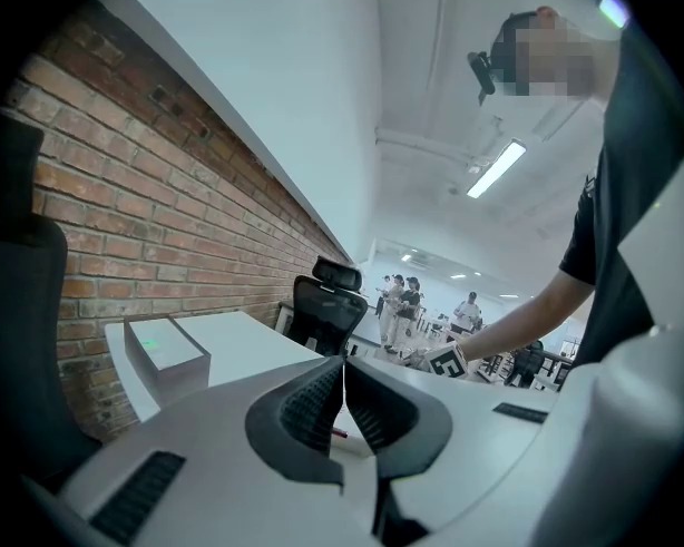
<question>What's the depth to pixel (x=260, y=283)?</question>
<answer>95.5 centimetres</answer>
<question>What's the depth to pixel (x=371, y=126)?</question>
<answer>141.2 centimetres</answer>
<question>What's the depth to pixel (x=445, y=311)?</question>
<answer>395.5 centimetres</answer>
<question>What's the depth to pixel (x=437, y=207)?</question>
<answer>311.5 centimetres</answer>
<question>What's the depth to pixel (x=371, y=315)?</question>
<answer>203.5 centimetres</answer>
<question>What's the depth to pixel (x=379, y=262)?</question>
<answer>441.8 centimetres</answer>
